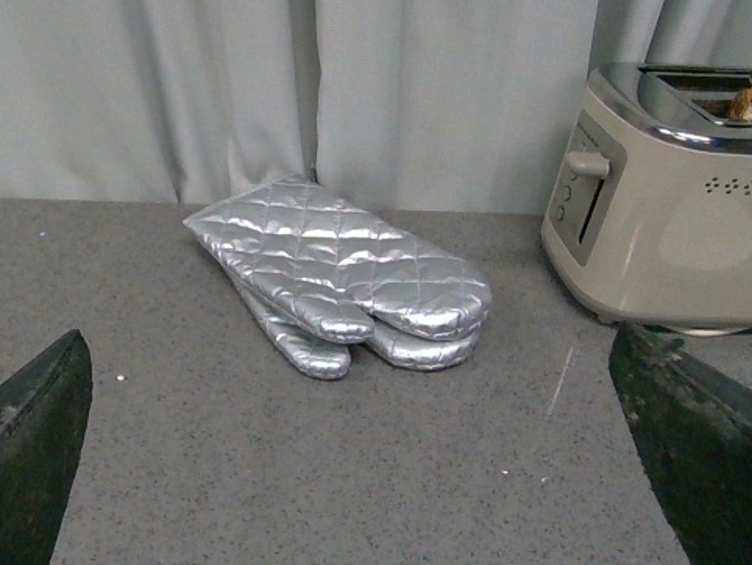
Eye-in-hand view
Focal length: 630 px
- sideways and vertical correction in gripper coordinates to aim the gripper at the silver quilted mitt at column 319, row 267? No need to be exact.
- 20 mm to the right and 236 mm down
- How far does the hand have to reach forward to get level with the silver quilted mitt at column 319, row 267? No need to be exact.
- 381 mm
